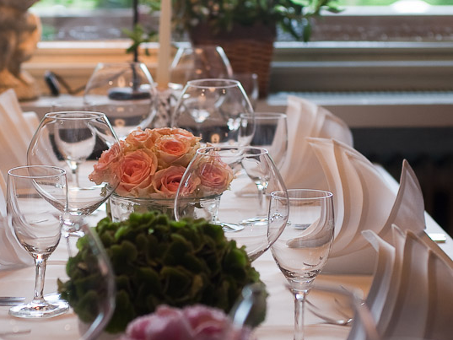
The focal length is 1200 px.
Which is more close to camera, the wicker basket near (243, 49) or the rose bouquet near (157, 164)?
The rose bouquet
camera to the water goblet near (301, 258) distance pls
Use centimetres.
120.7 cm
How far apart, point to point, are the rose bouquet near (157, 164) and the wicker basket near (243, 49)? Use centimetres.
140.4 cm
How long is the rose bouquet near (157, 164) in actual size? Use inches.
6.1 in
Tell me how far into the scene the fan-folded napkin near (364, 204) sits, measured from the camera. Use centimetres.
147.1 cm
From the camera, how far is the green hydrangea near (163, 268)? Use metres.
1.090 m
